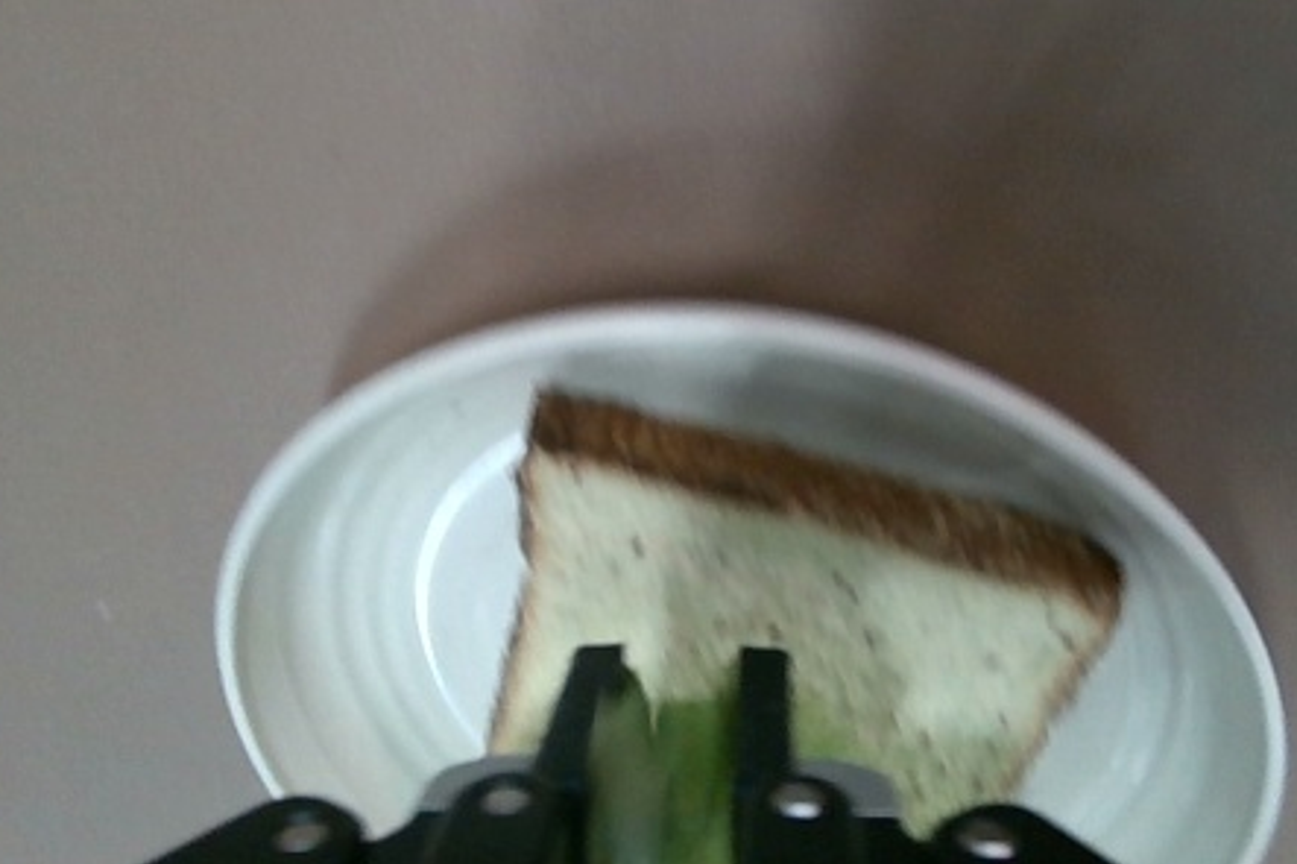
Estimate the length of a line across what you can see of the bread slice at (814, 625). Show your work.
Physical size ≈ 10.2 cm
Edge pixels: (530, 571), (1082, 676)
Size in pixels = sqrt((1082 - 530)^2 + (676 - 571)^2) = 562 px
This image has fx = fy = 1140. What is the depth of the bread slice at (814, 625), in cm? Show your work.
Depth = focal length * physical size / size in pixels = 1140 * 10.2 / 562 = 20.7 cm
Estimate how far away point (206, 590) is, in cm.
25.0
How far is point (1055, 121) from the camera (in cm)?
17.0
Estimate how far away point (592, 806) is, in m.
0.131
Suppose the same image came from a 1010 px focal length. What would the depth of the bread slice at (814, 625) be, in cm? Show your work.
Depth = focal length * physical size / size in pixels = 1010 * 10.2 / 562 = 18.3 cm
